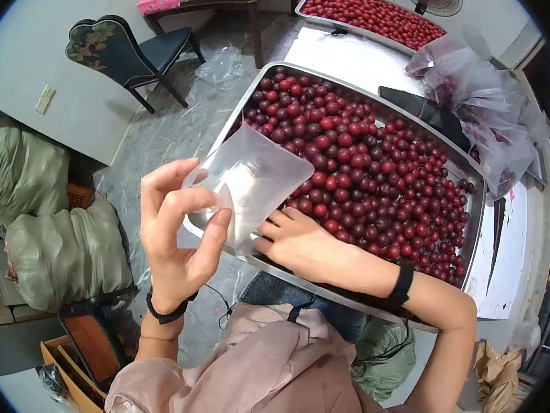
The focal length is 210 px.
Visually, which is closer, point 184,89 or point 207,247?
point 207,247

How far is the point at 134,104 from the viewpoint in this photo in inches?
70.32

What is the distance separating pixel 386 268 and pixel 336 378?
0.16 meters

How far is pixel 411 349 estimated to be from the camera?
67.5cm

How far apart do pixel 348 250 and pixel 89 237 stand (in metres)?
1.37

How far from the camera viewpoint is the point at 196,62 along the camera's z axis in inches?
58.34

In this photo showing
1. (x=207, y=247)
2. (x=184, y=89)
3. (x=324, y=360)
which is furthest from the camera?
(x=184, y=89)

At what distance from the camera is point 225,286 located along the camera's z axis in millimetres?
1177

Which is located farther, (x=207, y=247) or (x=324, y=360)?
(x=324, y=360)

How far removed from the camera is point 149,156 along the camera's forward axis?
1316 millimetres

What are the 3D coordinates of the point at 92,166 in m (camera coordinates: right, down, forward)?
(-1.611, -0.352, 1.327)

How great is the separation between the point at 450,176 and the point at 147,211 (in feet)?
1.93

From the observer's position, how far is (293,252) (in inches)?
9.99

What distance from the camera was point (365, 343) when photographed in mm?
814

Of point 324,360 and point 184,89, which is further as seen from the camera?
point 184,89

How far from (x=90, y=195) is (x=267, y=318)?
70.76 inches

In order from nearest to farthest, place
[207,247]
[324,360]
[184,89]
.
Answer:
1. [207,247]
2. [324,360]
3. [184,89]

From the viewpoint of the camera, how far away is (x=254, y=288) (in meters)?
0.52

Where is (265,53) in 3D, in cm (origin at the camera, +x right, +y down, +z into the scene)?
(-6.4, -116.2, 131.0)

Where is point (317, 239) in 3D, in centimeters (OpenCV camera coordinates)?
(5.2, 4.0, 25.2)

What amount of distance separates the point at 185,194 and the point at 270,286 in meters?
0.42

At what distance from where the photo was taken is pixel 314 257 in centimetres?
23.9

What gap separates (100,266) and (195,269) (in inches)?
51.74
